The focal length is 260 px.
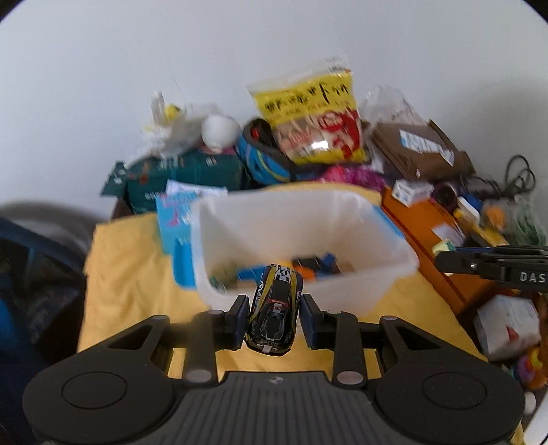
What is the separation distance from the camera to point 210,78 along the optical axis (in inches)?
21.45

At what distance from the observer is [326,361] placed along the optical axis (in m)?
0.322

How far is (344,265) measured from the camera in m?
0.442

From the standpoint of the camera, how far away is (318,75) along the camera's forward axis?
0.568 metres

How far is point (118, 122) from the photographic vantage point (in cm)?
54.0

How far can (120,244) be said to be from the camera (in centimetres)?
39.7

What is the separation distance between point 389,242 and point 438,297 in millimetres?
205

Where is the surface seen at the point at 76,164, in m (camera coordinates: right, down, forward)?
(-0.584, -0.233, 0.562)

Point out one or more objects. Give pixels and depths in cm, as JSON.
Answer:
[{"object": "yellow snack bag", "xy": [315, 116], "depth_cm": 56.3}, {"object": "white plastic bin", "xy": [343, 219], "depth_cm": 43.4}, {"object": "yellow cloth", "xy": [130, 274], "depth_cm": 37.4}, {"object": "brown parcel", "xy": [421, 147], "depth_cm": 53.5}]

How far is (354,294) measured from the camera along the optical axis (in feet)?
1.007

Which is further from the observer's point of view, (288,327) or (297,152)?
(297,152)

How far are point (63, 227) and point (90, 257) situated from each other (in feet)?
1.629

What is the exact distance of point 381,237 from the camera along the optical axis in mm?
358

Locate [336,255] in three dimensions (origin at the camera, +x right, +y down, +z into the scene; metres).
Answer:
(0.114, 0.022, 0.460)

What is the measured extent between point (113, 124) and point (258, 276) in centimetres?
57.2

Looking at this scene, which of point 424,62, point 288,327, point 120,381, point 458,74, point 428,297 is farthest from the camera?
point 424,62

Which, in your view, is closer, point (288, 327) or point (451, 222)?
point (288, 327)

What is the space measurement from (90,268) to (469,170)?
908 millimetres
